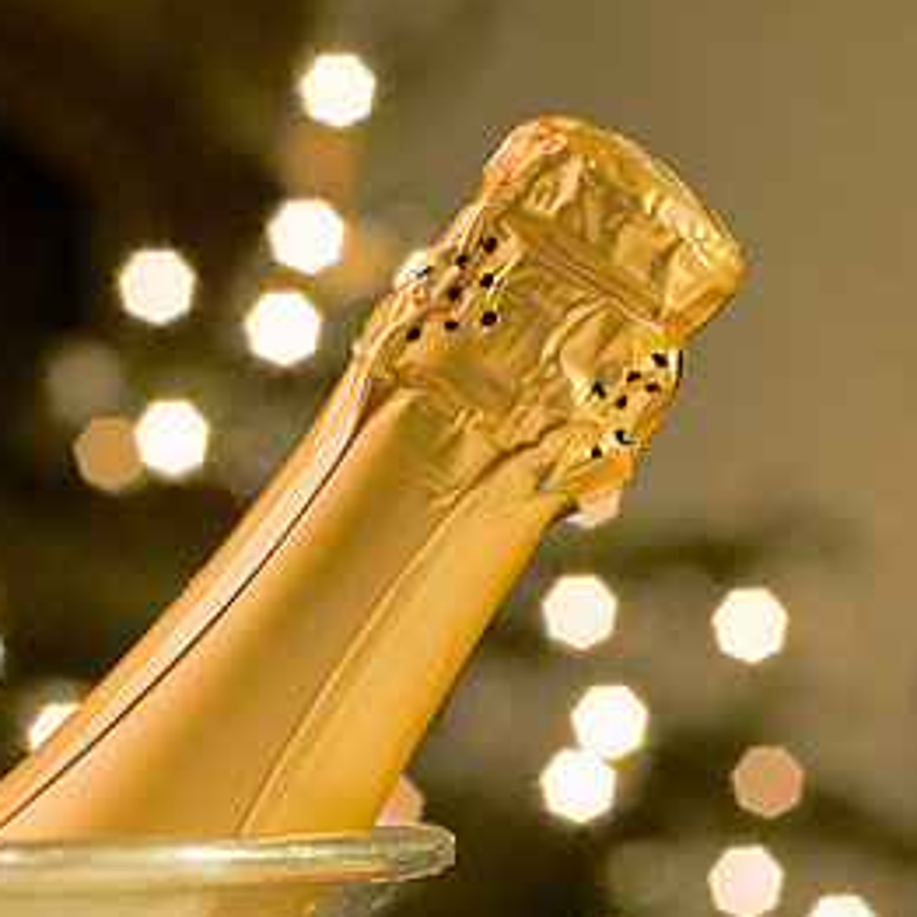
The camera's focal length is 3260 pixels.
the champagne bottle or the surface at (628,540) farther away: The surface at (628,540)
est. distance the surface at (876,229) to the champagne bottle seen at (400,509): 8.8 inches
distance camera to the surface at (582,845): 27.2 inches
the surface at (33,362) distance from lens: 27.9 inches
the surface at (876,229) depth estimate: 26.5 inches
